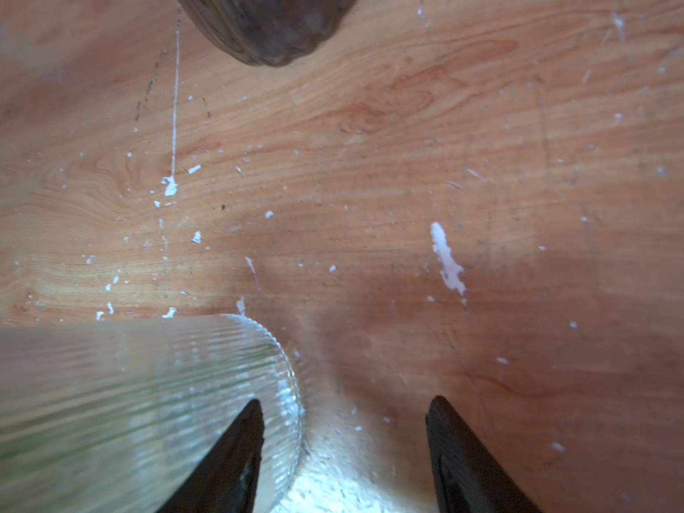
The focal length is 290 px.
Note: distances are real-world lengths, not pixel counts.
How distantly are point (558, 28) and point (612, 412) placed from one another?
13.3 centimetres

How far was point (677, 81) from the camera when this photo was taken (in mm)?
94

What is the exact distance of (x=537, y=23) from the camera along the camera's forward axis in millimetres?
115

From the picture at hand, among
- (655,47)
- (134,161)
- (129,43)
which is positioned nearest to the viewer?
(655,47)

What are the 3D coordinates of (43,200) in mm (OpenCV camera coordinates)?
(-255, -45, 249)

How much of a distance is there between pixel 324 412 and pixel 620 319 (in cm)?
11.0

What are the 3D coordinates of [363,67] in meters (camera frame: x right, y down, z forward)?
(0.011, -0.091, 0.145)

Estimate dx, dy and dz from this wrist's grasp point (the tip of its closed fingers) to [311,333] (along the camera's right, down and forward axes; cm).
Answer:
(-1.5, -1.5, 3.6)

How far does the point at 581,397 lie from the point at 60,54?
0.470 metres

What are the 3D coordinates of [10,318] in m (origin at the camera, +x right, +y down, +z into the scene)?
(-0.264, 0.046, 0.237)

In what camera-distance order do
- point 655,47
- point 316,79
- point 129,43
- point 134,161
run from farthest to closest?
1. point 129,43
2. point 134,161
3. point 316,79
4. point 655,47

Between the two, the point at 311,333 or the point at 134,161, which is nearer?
the point at 311,333

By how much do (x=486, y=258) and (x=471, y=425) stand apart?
56 millimetres

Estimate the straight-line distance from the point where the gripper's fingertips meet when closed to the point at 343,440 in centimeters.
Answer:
3.1

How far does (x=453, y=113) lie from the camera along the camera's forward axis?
123mm

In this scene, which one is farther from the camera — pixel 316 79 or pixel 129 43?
pixel 129 43

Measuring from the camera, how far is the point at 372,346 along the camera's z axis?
120 millimetres

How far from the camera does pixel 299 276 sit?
14.0 cm

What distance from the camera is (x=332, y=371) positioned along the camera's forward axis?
4.92 inches

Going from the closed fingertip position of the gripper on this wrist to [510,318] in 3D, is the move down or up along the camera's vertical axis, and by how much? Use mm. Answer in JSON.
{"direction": "up", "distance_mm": 27}

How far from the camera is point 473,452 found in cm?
7.0

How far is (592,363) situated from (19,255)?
0.388 meters

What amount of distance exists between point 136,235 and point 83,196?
0.079 metres

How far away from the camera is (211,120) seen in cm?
18.4

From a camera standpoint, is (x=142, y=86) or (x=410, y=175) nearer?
(x=410, y=175)

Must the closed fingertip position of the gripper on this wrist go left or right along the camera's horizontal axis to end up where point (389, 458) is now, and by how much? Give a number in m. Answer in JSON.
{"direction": "right", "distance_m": 0.017}

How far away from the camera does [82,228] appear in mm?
219
